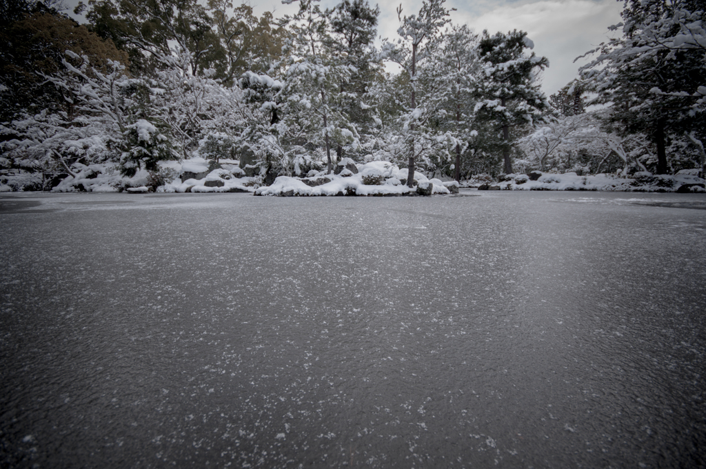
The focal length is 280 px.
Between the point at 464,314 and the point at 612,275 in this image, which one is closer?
the point at 464,314

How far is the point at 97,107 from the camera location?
47.4 ft

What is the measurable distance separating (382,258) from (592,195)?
10.2 m

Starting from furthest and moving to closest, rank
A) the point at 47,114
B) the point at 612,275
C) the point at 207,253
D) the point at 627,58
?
1. the point at 47,114
2. the point at 627,58
3. the point at 207,253
4. the point at 612,275

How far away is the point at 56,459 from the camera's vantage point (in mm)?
583

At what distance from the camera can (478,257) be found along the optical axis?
6.92ft

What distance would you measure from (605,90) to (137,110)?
20.4m

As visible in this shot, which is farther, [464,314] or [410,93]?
[410,93]

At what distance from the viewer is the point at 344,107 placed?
11836mm

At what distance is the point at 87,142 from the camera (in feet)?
44.1

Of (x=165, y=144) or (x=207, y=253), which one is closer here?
(x=207, y=253)

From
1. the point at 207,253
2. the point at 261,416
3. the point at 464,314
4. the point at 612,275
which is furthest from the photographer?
the point at 207,253

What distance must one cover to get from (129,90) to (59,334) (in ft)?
60.8

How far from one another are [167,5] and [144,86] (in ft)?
24.5

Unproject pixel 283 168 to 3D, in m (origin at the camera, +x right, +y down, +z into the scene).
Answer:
(-2.87, -2.70, 11.57)

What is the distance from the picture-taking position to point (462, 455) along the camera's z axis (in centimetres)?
60

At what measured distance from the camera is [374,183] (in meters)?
9.66

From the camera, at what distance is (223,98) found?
14.7 m

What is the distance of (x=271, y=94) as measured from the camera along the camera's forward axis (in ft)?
36.7

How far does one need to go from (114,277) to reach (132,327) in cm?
79

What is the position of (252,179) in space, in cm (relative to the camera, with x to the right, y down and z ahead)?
(-446, -244, 1255)

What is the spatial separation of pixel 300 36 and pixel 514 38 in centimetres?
1133

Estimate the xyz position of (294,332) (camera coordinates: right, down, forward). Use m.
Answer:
(-0.22, 0.38, 1.08)
